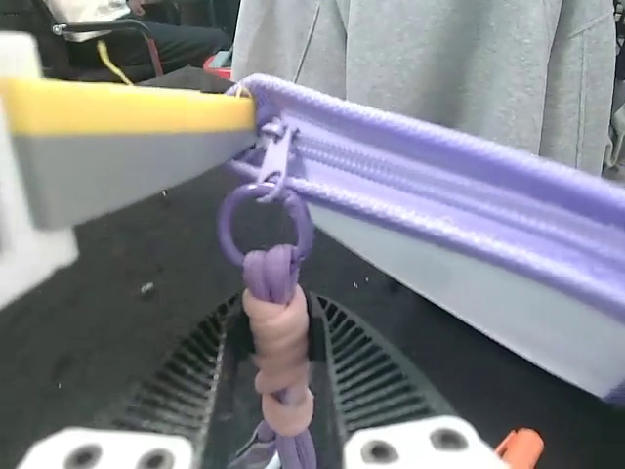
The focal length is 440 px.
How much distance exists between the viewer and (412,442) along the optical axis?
0.075 m

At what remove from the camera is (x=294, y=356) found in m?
0.121

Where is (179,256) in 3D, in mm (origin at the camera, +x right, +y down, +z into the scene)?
(-88, 17, 308)

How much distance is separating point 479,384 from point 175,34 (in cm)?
169.0

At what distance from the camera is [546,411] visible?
0.716ft

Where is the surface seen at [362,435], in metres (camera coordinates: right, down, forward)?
(0.010, 0.035, 0.076)

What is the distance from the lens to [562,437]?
20.8 cm

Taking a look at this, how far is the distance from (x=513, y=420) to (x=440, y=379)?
37 mm

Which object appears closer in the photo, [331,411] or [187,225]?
[331,411]

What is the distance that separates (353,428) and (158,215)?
294 mm

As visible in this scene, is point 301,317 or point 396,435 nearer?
point 396,435

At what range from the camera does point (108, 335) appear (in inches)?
10.12

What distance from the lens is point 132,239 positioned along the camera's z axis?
32.2 centimetres

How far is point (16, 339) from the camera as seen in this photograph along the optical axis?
256 mm

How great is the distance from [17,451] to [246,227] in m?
0.188

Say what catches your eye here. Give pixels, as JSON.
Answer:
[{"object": "slider", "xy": [274, 155]}, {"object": "purple ring", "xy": [266, 221]}]

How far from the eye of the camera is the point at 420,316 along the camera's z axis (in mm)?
264

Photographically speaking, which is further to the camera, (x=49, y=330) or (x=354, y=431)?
(x=49, y=330)
